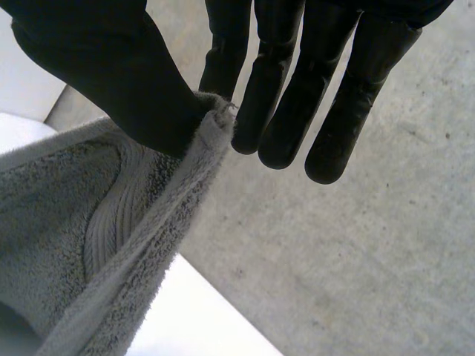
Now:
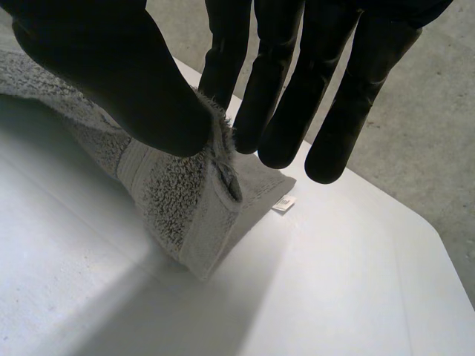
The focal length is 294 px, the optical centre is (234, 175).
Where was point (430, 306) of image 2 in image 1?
out of view
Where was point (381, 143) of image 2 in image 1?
[325, 345]
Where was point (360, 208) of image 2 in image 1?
out of view
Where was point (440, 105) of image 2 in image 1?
[376, 320]
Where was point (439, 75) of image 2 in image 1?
[374, 292]
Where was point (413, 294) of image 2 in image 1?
out of view
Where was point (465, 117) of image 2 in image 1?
[399, 337]
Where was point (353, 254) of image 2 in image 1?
out of view
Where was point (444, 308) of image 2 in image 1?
out of view
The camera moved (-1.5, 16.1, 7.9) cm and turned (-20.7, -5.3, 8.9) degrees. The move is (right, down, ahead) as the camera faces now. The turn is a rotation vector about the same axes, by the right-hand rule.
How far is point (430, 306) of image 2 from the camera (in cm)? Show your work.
Match in image 1: out of view, so can't triangulate
Estimated depth ≈ 36.8 cm
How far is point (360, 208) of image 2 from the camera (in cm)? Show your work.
Match in image 1: out of view, so can't triangulate
Estimated depth ≈ 51.6 cm
